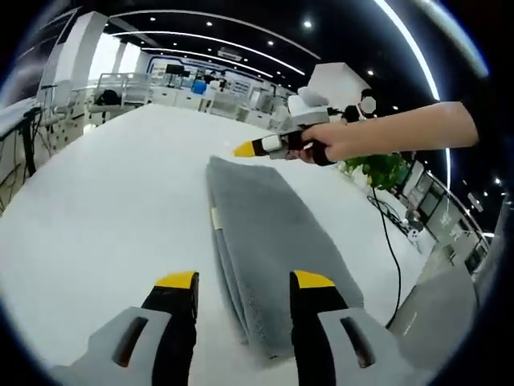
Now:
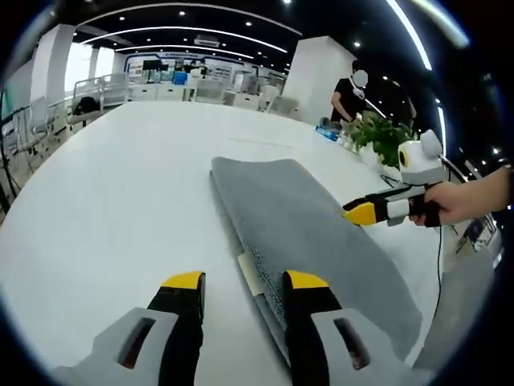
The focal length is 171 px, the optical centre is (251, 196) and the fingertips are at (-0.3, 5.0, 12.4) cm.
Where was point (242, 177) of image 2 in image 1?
[231, 179]
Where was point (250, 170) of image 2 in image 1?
[238, 173]
